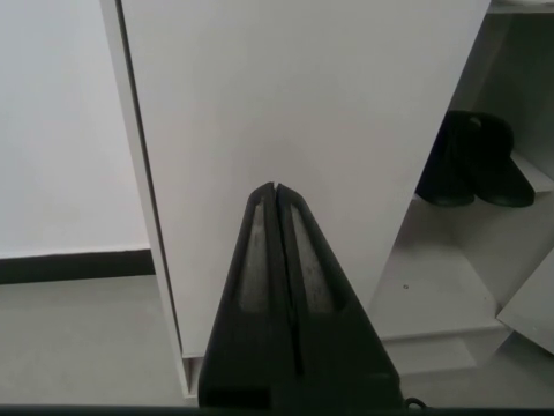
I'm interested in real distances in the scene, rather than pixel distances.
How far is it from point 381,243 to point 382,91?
0.174 m

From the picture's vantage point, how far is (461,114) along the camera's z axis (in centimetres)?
56.1

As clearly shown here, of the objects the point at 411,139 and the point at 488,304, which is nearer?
the point at 411,139

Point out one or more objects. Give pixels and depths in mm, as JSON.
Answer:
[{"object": "black slippers", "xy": [477, 162], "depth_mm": 505}]

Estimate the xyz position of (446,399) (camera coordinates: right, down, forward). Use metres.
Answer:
(0.283, 0.321, 0.653)

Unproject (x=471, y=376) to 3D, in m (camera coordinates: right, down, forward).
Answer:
(0.344, 0.300, 0.696)

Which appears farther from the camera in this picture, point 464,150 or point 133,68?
point 464,150

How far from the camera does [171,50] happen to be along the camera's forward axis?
0.233m

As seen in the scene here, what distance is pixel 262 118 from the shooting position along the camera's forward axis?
280 mm

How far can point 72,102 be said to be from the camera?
52.1 cm

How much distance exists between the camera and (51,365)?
24.49 inches

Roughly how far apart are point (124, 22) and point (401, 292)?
56.0 centimetres

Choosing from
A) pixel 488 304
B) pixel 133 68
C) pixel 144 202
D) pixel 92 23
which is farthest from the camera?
pixel 488 304

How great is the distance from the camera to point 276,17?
23.7cm

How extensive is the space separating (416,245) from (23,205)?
697mm

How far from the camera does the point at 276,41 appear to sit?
0.246 metres

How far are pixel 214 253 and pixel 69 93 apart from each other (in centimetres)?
34.5

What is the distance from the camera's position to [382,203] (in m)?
0.369
